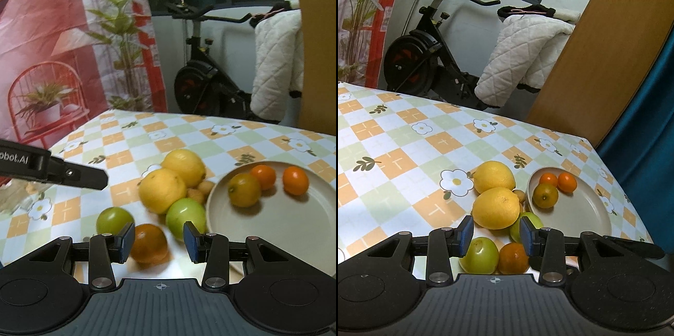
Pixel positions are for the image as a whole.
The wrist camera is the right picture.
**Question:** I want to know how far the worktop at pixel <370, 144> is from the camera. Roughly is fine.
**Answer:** approximately 27 centimetres

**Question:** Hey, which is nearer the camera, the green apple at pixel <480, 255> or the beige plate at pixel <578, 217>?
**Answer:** the green apple

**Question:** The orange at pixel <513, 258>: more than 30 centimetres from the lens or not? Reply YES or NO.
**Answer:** NO

